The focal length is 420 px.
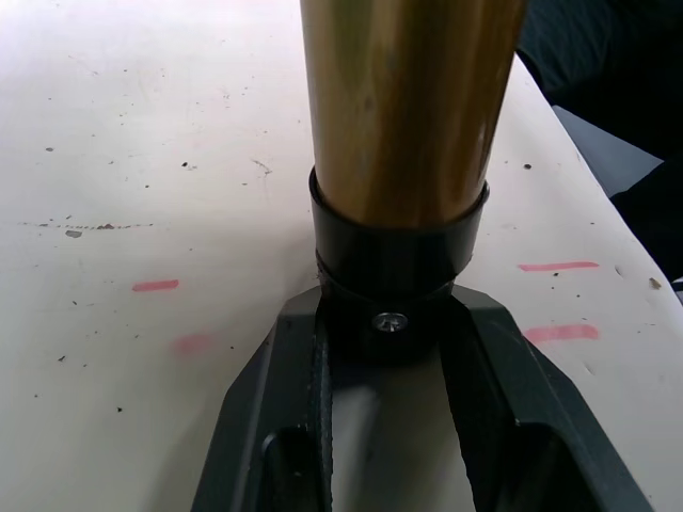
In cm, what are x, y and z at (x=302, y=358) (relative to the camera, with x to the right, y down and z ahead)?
(-0.6, 1.7, 6.6)

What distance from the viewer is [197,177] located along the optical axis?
12.2cm

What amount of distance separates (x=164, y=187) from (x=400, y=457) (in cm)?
9.3

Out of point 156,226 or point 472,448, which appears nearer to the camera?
point 472,448

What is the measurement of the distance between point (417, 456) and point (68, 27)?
19.7 cm

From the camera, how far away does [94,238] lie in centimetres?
10.8

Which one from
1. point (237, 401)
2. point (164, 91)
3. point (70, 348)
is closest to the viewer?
point (237, 401)

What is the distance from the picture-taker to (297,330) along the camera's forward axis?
0.241 feet

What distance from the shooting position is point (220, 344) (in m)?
0.091

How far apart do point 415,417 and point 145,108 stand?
0.415 feet

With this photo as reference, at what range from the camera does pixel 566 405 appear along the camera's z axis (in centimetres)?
6.1

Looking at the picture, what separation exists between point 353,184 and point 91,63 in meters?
0.144

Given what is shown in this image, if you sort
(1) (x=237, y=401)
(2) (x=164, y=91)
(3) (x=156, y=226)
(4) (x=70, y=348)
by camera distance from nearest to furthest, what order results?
(1) (x=237, y=401) → (4) (x=70, y=348) → (3) (x=156, y=226) → (2) (x=164, y=91)

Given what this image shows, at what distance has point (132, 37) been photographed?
16.3 cm

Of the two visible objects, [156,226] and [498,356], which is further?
[156,226]

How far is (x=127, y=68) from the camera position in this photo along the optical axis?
5.96 inches

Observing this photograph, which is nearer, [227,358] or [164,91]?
[227,358]

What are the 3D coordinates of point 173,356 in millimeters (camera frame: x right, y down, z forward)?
(-35, 22, 89)

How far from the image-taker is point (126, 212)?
11.3 centimetres

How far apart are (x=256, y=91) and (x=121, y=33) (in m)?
0.066

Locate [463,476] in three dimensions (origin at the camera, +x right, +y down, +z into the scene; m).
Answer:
(0.024, 0.042, 0.078)

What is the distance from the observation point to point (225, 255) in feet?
0.345

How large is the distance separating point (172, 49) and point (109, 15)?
0.126 feet
